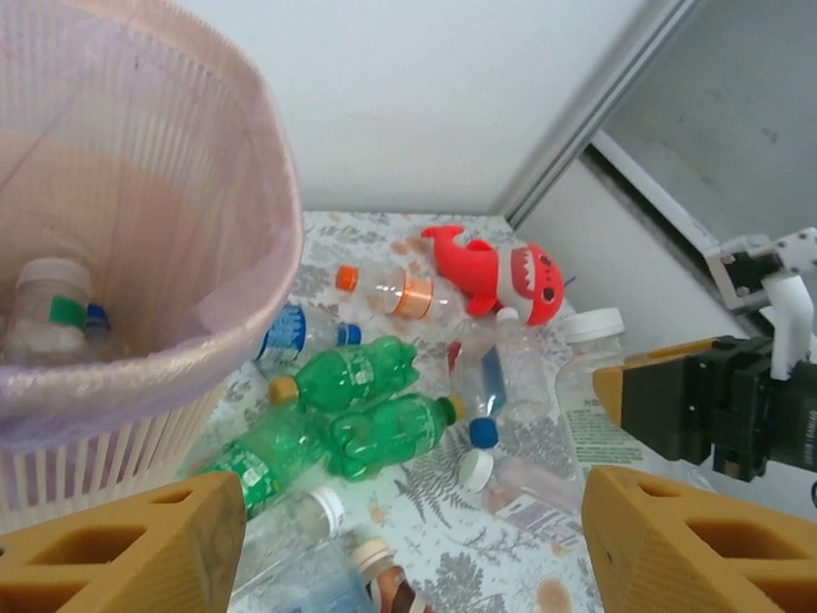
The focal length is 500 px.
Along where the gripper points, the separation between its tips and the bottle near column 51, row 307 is 8.3 inches.
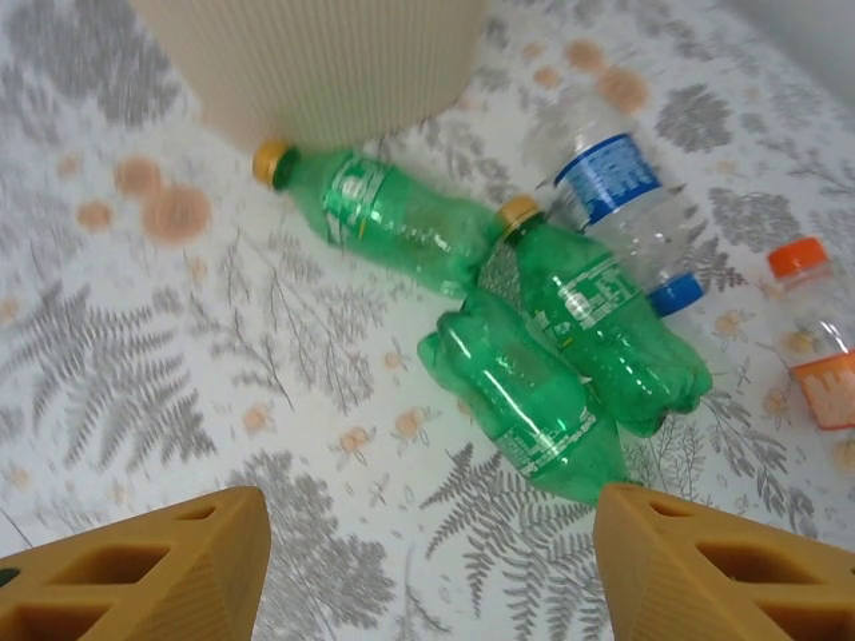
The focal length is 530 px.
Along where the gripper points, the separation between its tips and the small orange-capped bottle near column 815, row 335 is 9.5 inches.
